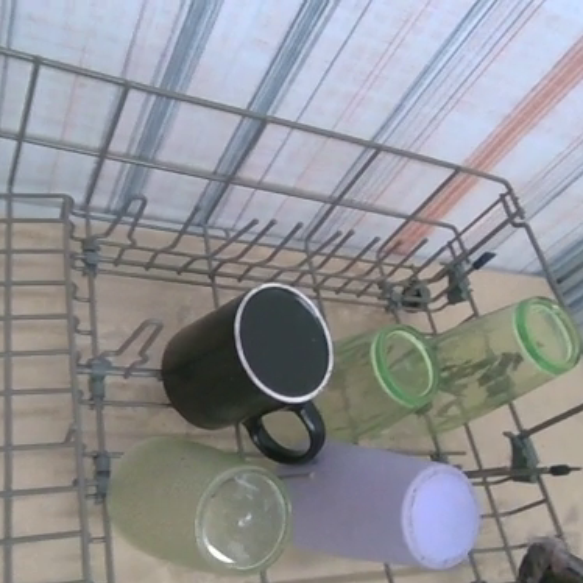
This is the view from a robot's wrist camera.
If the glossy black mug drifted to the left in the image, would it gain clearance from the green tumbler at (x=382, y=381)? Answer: yes
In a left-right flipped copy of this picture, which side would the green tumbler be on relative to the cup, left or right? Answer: left
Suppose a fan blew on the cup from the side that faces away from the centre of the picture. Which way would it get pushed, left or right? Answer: right
